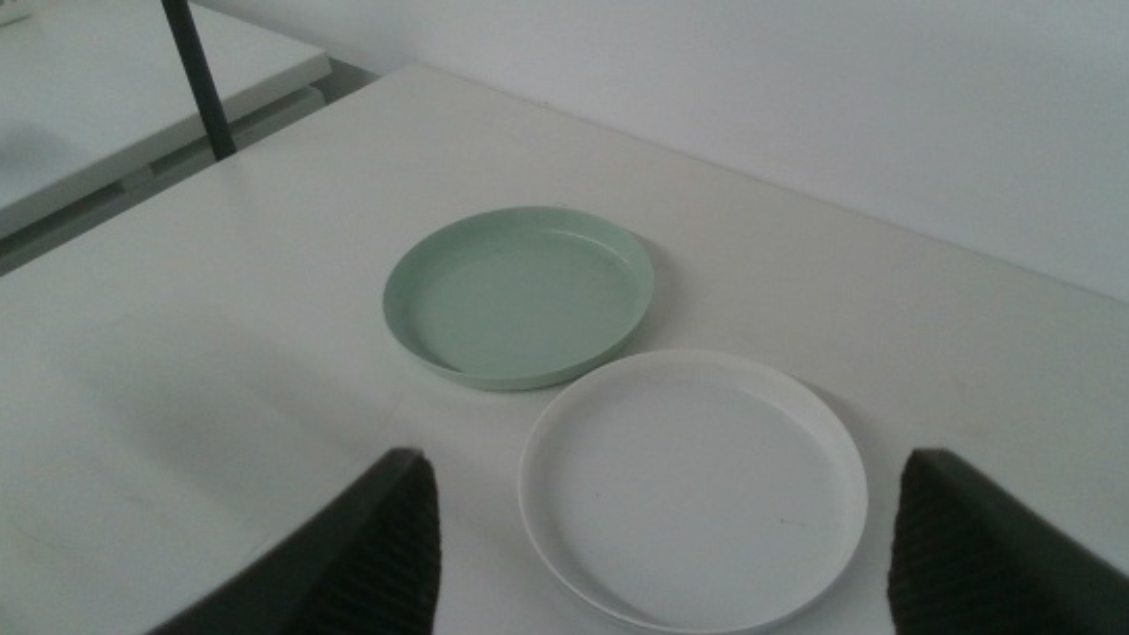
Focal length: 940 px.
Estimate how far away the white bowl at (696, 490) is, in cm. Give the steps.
Real span ≈ 18.5 cm
Edge pixels: (519, 492), (867, 492)
Span in pixels = 867 - 519 = 348 px
Depth = focal length × real span / span in pixels = 940 × 18.5 / 348 = 50.0 cm
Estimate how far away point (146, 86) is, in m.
0.926
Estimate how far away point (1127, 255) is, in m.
0.619
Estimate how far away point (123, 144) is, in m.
0.834
